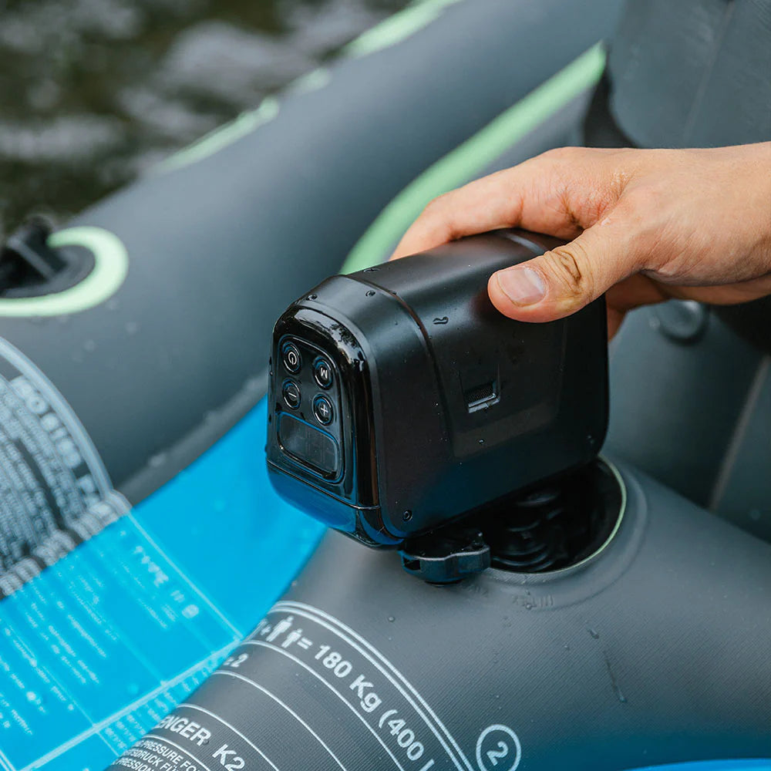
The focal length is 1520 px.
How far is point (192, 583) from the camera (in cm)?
73.3
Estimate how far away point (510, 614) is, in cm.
60.8
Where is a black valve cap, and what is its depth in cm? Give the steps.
Pixel: (446, 555)
Opposite edges: (402, 560), (489, 550)
Size in pixels = sqrt((489 - 402)**2 + (560 - 550)**2) = 88 px
True size ~ 3.5 cm
Distance = focal length * true size / size in pixels = 1520 * 3.5 / 88 = 60.5 cm
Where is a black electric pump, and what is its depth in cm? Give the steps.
Pixel: (446, 415)
Opposite edges: (279, 320), (615, 514)
Size in pixels = sqrt((615 - 279)**2 + (514 - 320)**2) = 388 px
True size ~ 15.1 cm
Distance = focal length * true size / size in pixels = 1520 * 15.1 / 388 = 59.2 cm
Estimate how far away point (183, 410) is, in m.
0.80
